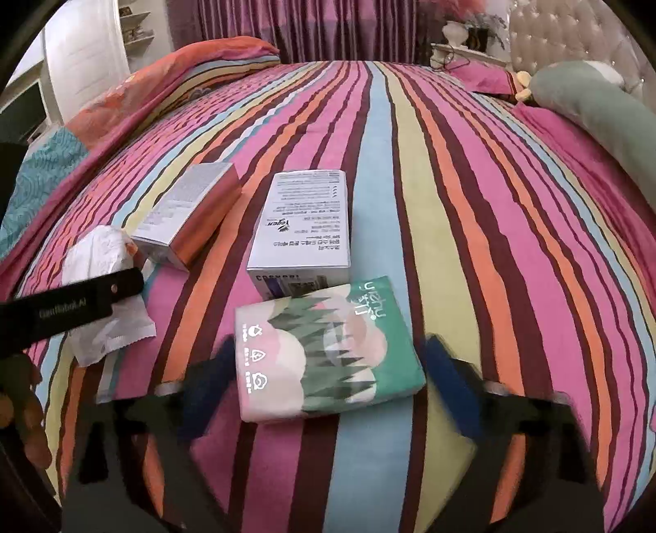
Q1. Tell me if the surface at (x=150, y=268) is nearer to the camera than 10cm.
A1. nope

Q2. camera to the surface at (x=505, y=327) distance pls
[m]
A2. 0.115m

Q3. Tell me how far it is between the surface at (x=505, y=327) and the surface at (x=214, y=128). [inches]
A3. 17.0in

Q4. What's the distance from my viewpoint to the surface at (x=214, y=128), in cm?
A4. 31.9cm

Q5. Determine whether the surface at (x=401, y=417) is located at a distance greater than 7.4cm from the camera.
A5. yep

